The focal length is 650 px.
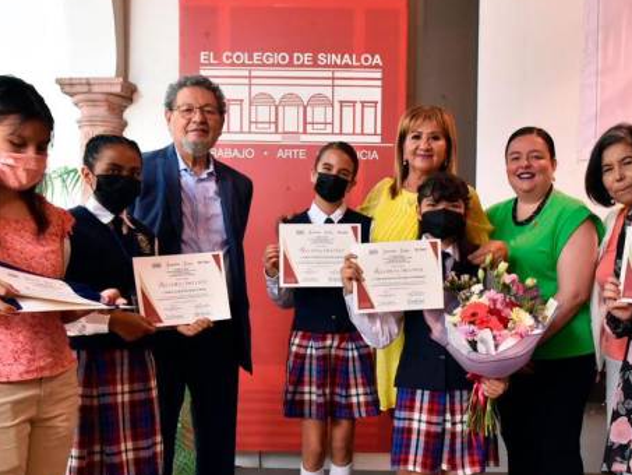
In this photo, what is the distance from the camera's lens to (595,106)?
148 inches

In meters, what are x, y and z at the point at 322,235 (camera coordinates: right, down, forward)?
(0.03, -0.01, 2.45)

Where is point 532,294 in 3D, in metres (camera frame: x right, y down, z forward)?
(0.72, 0.19, 2.07)

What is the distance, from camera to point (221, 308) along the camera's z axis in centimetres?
225

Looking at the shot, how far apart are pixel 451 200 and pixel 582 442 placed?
8.54ft

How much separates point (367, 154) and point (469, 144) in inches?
41.2

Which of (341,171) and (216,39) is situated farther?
(216,39)

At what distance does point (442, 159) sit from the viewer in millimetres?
2543

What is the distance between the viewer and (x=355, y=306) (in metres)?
2.23

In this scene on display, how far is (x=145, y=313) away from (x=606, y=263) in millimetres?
1736

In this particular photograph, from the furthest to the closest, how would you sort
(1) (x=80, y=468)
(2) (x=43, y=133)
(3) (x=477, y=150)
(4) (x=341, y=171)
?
(3) (x=477, y=150) → (4) (x=341, y=171) → (1) (x=80, y=468) → (2) (x=43, y=133)

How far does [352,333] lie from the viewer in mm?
2607

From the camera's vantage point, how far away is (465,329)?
198cm

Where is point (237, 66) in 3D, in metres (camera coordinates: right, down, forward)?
(-0.45, -1.01, 3.93)

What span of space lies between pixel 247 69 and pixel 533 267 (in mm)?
2245

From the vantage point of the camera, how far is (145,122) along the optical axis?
413 cm

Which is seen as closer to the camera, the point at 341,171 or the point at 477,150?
the point at 341,171

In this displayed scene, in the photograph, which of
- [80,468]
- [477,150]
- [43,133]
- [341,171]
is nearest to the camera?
[43,133]

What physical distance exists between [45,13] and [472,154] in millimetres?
2962

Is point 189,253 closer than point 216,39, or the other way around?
point 189,253

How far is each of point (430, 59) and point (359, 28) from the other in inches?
35.8

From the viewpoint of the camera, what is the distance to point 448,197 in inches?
87.1

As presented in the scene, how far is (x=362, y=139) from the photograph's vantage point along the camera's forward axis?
3891 mm
